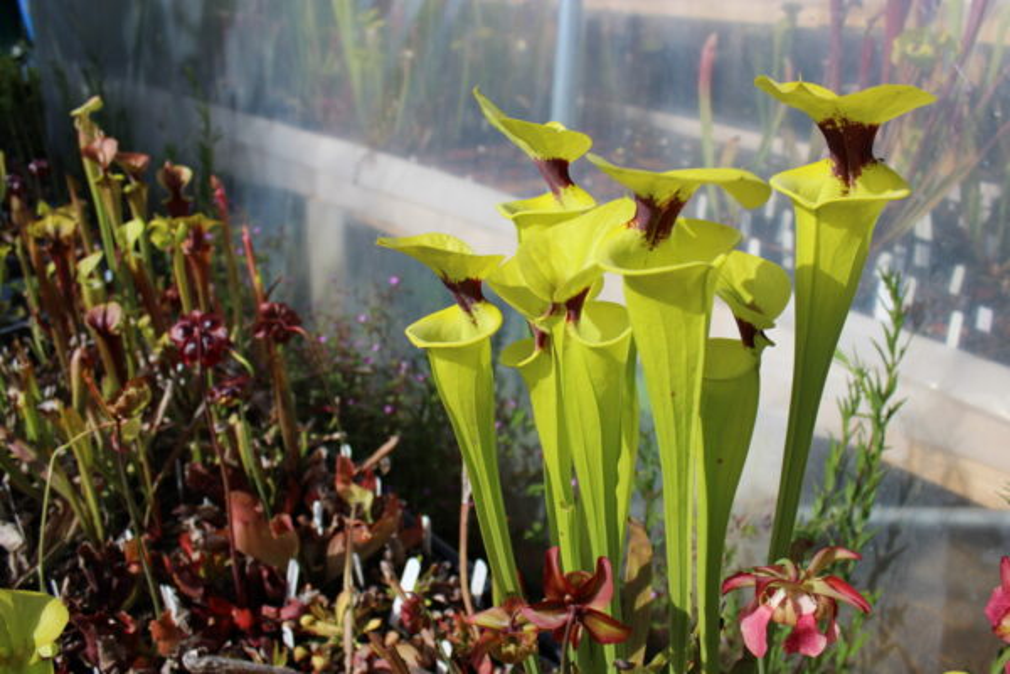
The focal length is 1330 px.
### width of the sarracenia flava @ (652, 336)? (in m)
0.38 metres.

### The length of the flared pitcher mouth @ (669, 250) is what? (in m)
0.09 metres.

